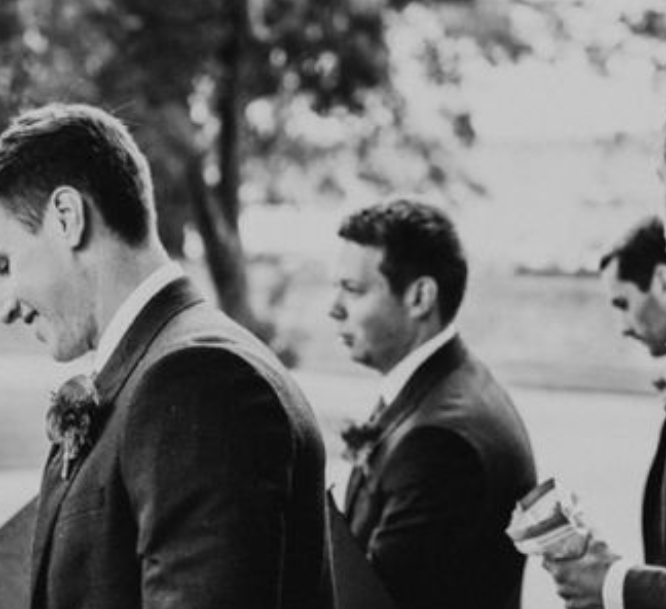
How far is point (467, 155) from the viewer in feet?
66.7

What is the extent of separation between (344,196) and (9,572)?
624 inches

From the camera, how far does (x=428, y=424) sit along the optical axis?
3.36 metres

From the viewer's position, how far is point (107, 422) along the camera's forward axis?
2113mm

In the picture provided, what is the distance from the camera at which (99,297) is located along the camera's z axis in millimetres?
2159

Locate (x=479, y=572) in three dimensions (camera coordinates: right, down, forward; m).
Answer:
(0.26, 0.47, 3.34)

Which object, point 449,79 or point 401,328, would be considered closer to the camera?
point 401,328

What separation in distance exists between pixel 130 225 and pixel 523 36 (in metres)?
17.8

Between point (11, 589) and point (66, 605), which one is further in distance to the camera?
point (11, 589)

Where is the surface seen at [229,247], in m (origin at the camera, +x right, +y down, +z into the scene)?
(-1.00, -0.55, 17.99)

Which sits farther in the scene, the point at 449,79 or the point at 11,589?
the point at 449,79

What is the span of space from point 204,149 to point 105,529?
16.0 meters

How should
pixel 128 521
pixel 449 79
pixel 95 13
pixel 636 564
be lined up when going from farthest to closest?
pixel 449 79 > pixel 95 13 > pixel 636 564 > pixel 128 521

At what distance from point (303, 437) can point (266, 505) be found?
0.42 ft

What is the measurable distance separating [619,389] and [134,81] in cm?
670

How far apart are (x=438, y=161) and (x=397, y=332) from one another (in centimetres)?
1651

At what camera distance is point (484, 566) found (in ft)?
11.0

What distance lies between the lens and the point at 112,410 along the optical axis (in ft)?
6.93

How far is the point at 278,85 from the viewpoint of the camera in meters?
18.1

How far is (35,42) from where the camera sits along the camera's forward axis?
632 inches

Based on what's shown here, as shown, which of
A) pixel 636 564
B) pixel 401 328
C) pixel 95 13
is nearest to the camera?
pixel 636 564

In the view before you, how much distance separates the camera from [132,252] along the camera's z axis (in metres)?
2.17

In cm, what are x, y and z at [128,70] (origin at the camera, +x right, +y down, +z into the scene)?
(-183, -209, 1654)
